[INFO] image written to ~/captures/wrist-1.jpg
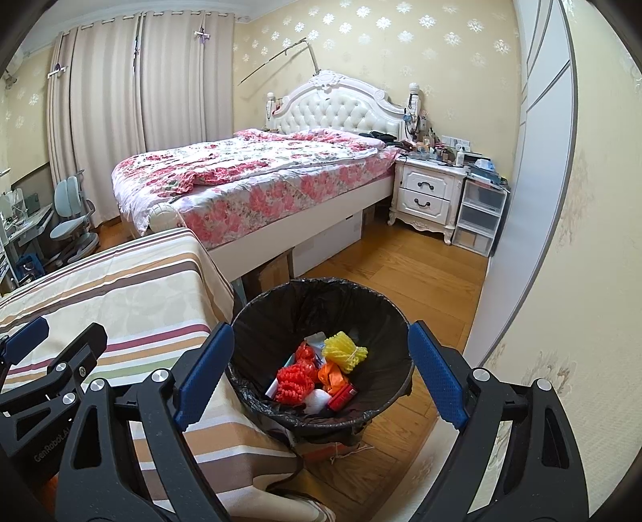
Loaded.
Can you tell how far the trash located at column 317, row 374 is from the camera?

about 372 millimetres

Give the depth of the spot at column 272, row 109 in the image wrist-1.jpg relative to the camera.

about 2611 millimetres

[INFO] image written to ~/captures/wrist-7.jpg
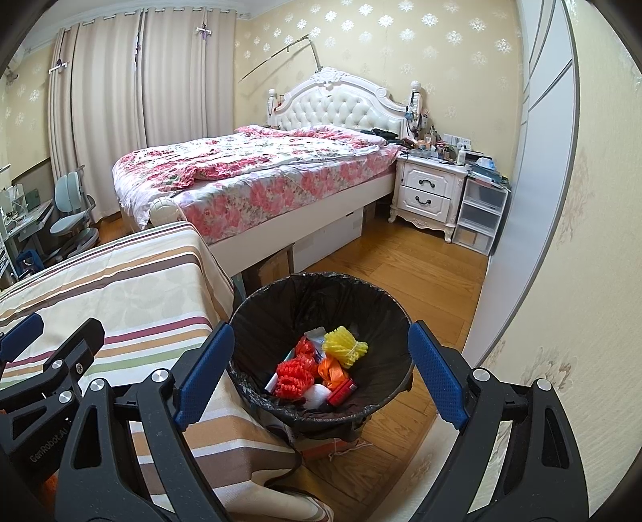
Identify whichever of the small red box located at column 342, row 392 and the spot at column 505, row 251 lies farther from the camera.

the spot at column 505, row 251

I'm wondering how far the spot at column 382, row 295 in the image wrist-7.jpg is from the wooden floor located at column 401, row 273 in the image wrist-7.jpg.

about 1026 millimetres

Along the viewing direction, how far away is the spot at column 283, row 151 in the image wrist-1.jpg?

about 1248 millimetres

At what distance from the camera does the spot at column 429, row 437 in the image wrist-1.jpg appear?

about 566 millimetres

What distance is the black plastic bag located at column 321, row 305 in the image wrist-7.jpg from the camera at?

about 448 millimetres

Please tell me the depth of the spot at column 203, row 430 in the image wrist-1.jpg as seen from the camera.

about 153 millimetres

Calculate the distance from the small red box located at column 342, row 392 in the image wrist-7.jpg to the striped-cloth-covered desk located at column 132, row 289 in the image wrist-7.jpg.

about 343 millimetres

